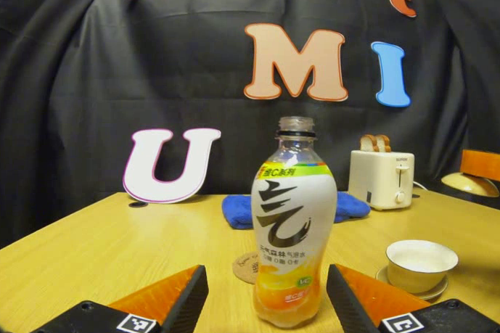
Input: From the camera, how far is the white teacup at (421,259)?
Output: 212 millimeters
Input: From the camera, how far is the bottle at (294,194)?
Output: 140 millimeters
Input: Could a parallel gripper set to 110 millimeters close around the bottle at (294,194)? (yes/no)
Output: Yes
